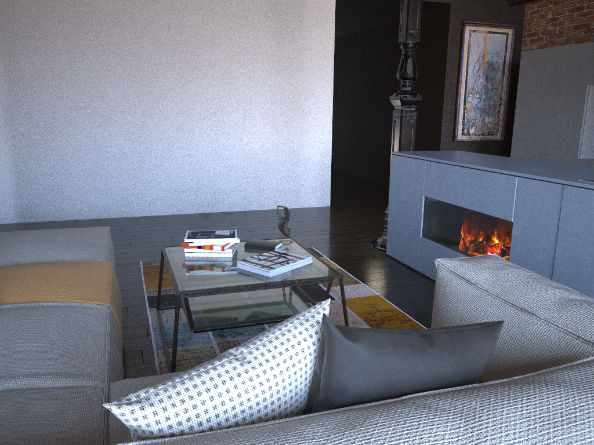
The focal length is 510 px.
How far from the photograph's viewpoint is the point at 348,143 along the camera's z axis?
9229mm

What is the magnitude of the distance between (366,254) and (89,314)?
263 centimetres

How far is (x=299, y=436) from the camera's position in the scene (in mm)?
808

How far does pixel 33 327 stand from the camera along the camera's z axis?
1.77 m

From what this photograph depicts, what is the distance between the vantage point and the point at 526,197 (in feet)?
8.85

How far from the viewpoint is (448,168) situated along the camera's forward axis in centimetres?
332

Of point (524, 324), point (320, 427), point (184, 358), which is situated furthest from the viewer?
point (184, 358)

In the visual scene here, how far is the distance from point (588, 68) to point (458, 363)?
492 centimetres

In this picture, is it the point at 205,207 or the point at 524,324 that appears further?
the point at 205,207

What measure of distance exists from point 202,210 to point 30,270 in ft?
11.2

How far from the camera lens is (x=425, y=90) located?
269 inches

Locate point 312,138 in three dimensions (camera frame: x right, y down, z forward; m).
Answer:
(0.19, -1.02, 6.01)

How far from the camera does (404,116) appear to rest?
416 centimetres

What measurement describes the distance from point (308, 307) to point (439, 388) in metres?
1.53

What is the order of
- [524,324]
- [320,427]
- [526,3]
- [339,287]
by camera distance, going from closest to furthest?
[320,427] < [524,324] < [339,287] < [526,3]

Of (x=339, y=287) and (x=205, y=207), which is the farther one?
(x=205, y=207)

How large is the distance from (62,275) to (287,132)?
389 centimetres

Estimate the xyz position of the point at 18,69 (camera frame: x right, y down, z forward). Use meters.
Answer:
(-2.66, -1.49, 4.90)

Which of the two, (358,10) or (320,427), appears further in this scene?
(358,10)

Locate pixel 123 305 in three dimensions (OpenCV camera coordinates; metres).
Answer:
(-1.04, 0.48, 3.08)

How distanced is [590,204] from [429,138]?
4629 millimetres

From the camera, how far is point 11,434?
3.97 ft

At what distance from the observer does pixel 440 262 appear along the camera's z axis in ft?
5.90
